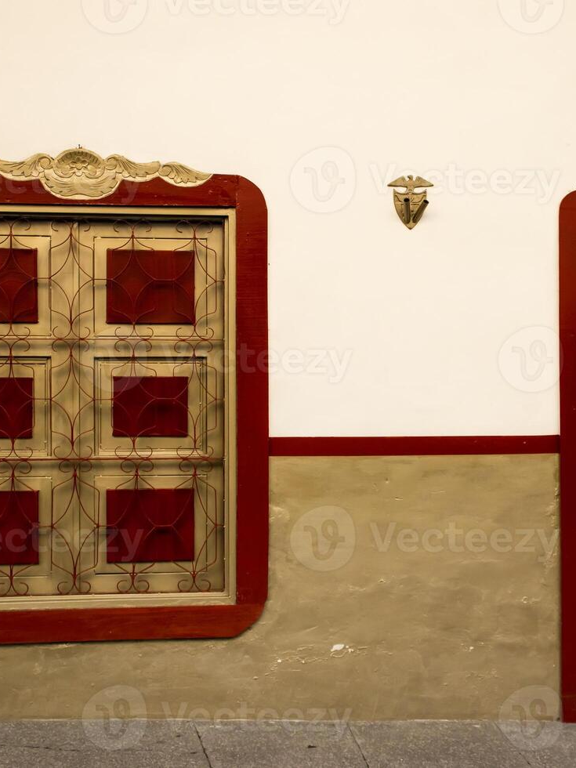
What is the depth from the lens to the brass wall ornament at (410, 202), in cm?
376.8
